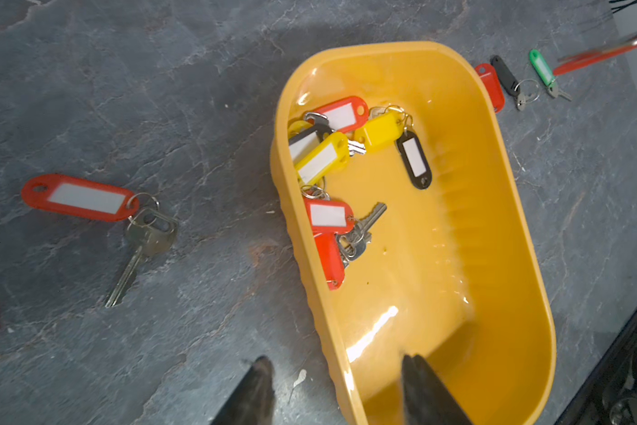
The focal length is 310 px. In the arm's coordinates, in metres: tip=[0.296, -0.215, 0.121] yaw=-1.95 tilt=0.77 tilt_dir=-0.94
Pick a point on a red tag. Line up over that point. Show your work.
Red tag: at (57, 194)
Spot straight below the gripper: (256, 306)
Gap right in the image ≈ -0.104 m
Gap up in the image ≈ 0.060 m
Image right, in the arm's axes = (cos(yaw), sin(yaw)) = (cos(-1.95), sin(-1.95)) = (-0.370, -0.929)
Image up, in the arm's axes = (-sin(yaw), cos(yaw)) = (0.929, -0.370)
Move = gap right × image right + gap up × image up = -0.104 × (-0.370, -0.929) + 0.060 × (0.929, -0.370) = (0.094, 0.074) m
Target = tip + move = (0.296, -0.215) + (0.094, 0.074) = (0.390, -0.141) m
Length of the move = √(0.094² + 0.074²) = 0.120 m
Lined up to begin with (within 0.02 m)? 0.120 ≥ 0.02, so no
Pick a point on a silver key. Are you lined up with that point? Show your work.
Silver key: at (151, 231)
Spot straight below the gripper: (256, 306)
Gap right in the image ≈ -0.061 m
Gap up in the image ≈ 0.043 m
Image right, in the arm's axes = (cos(yaw), sin(yaw)) = (cos(-1.95), sin(-1.95)) = (-0.370, -0.929)
Image up, in the arm's axes = (-sin(yaw), cos(yaw)) = (0.929, -0.370)
Move = gap right × image right + gap up × image up = -0.061 × (-0.370, -0.929) + 0.043 × (0.929, -0.370) = (0.063, 0.041) m
Target = tip + move = (0.296, -0.215) + (0.063, 0.041) = (0.359, -0.174) m
Length of the move = √(0.063² + 0.041²) = 0.075 m
Lined up (within 0.02 m)? 0.075 ≥ 0.02, so no
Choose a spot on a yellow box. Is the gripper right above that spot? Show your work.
Yellow box: at (442, 294)
Spot straight below the gripper: (256, 306)
Gap right in the image ≈ 0.155 m
Gap up in the image ≈ -0.003 m
Image right, in the arm's axes = (cos(yaw), sin(yaw)) = (cos(-1.95), sin(-1.95)) = (-0.370, -0.929)
Image up, in the arm's axes = (-sin(yaw), cos(yaw)) = (0.929, -0.370)
Move = gap right × image right + gap up × image up = 0.155 × (-0.370, -0.929) + (-0.003) × (0.929, -0.370) = (-0.060, -0.143) m
Target = tip + move = (0.296, -0.215) + (-0.060, -0.143) = (0.236, -0.358) m
Length of the move = √((-0.060)² + (-0.143)²) = 0.155 m
Lined up (within 0.02 m)? 0.155 ≥ 0.02, so no
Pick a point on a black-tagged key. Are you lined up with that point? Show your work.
Black-tagged key: at (409, 144)
Spot straight below the gripper: (256, 306)
Gap right in the image ≈ 0.119 m
Gap up in the image ≈ 0.114 m
Image right, in the arm's axes = (cos(yaw), sin(yaw)) = (cos(-1.95), sin(-1.95)) = (-0.370, -0.929)
Image up, in the arm's axes = (-sin(yaw), cos(yaw)) = (0.929, -0.370)
Move = gap right × image right + gap up × image up = 0.119 × (-0.370, -0.929) + 0.114 × (0.929, -0.370) = (0.062, -0.153) m
Target = tip + move = (0.296, -0.215) + (0.062, -0.153) = (0.358, -0.368) m
Length of the move = √(0.062² + (-0.153)²) = 0.165 m
Lined up (within 0.02 m)? 0.165 ≥ 0.02, so no
